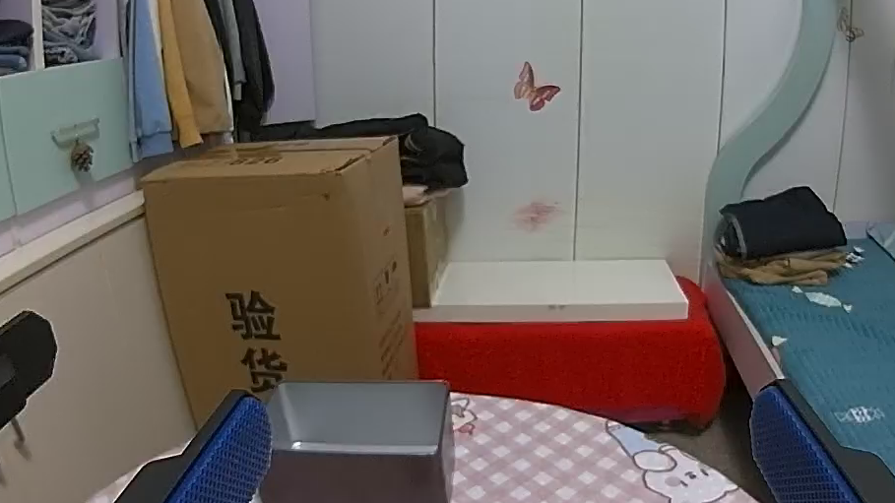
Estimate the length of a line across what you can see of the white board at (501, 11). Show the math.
Physical size ≈ 39.7 cm
Edges: (435, 11), (580, 11)
Size in pixels = 580 − 435 = 145 px
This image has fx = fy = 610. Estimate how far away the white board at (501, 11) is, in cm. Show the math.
Distance from the camera = focal length × physical size / size in pixels = 610 × 39.7 / 145 = 167.0 cm
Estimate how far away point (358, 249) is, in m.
1.046
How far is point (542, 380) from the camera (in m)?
1.500
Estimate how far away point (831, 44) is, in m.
1.513
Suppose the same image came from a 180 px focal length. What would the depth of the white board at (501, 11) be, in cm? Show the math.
Distance from the camera = focal length × physical size / size in pixels = 180 × 39.7 / 145 = 49.3 cm
